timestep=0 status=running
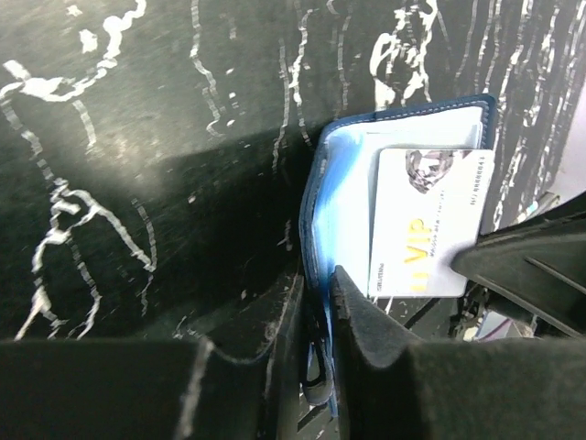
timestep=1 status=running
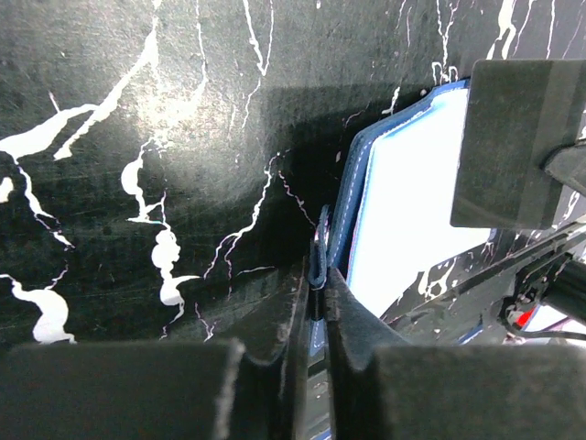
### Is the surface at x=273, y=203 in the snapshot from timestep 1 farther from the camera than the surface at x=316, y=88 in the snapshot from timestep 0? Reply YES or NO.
NO

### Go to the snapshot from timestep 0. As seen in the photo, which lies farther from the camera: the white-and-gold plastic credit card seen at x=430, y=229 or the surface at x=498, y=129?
the surface at x=498, y=129

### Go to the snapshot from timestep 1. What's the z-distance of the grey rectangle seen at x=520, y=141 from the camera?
approximately 18.3 centimeters

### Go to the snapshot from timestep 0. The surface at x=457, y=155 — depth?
approximately 17.5 centimeters

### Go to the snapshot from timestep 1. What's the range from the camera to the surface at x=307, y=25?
approximately 11.9 centimeters

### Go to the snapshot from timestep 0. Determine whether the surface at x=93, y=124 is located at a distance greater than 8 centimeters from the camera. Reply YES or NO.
YES

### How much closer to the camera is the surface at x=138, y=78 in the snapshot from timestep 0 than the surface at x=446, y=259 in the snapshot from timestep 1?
13.9 centimeters

